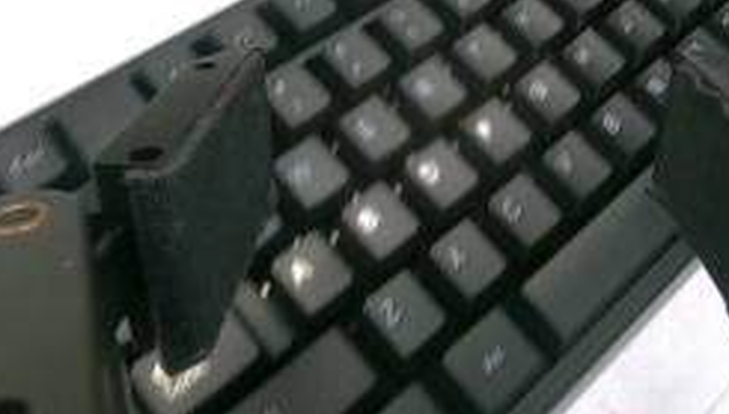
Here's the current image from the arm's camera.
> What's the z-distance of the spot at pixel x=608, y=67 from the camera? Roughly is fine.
About 17cm
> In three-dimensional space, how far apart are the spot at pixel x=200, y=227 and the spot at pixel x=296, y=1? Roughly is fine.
About 10cm
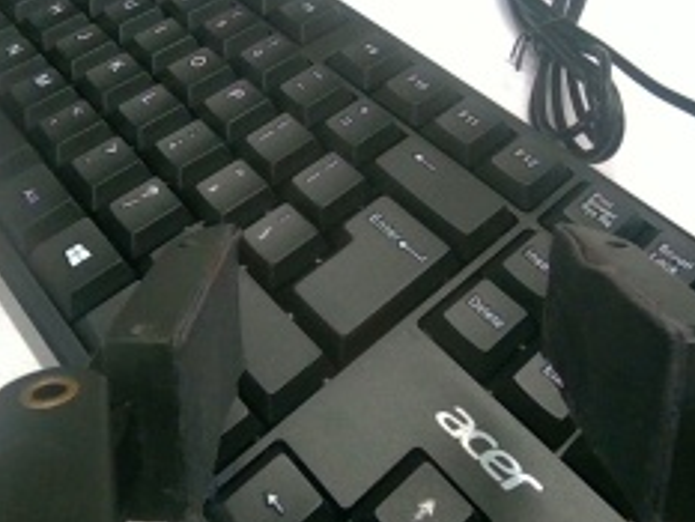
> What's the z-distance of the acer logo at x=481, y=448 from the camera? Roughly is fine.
About 13cm
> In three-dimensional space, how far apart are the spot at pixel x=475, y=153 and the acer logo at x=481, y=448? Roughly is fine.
About 7cm
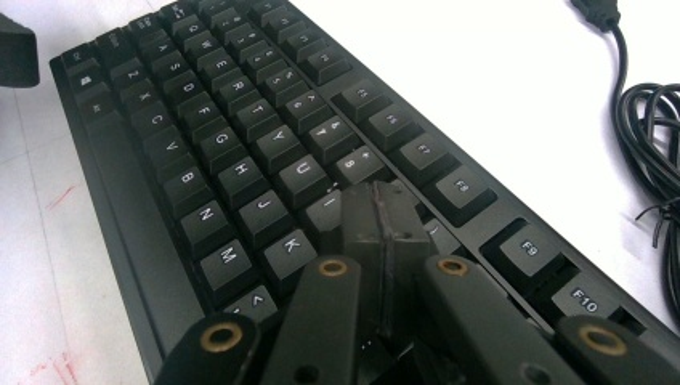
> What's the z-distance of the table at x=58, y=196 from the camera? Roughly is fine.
About 16cm
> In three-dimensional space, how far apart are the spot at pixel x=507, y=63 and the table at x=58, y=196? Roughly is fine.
About 23cm
